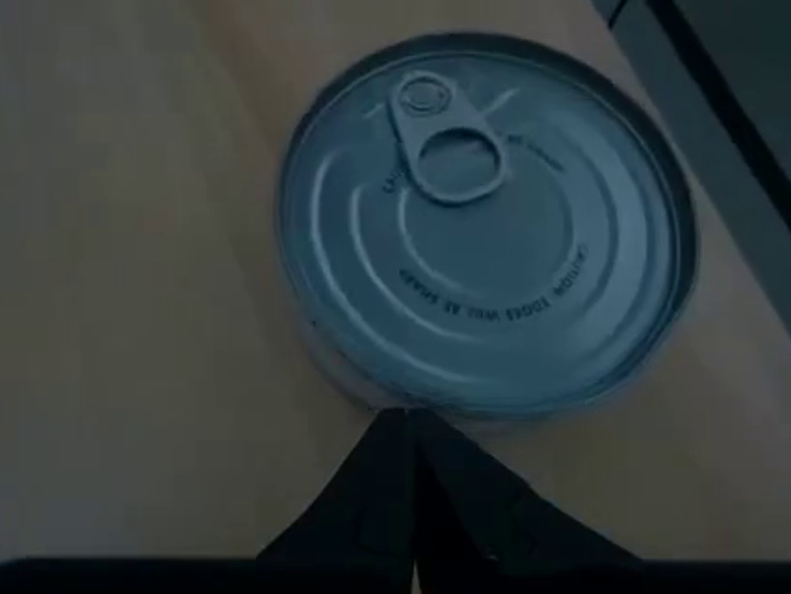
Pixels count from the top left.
the can seen at <487, 219> width - 8.7 cm
the can seen at <487, 219> depth - 12.5 cm
